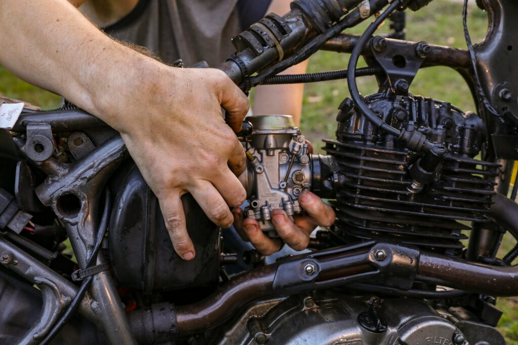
required jaw opening for the black cable at pixel (409, 292):
0.8 cm.
the metal clamp at pixel (89, 272) distance from viewpoint:
71.7 cm.
